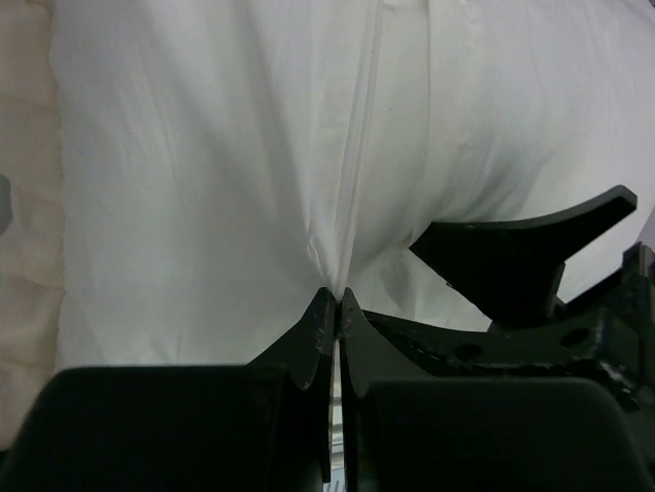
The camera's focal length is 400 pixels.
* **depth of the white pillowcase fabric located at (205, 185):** 20.9 cm
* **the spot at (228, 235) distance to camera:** 22.0 cm
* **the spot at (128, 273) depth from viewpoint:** 21.1 cm
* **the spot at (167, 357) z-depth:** 22.3 cm
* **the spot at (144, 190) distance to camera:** 20.2 cm
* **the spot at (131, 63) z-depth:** 18.6 cm
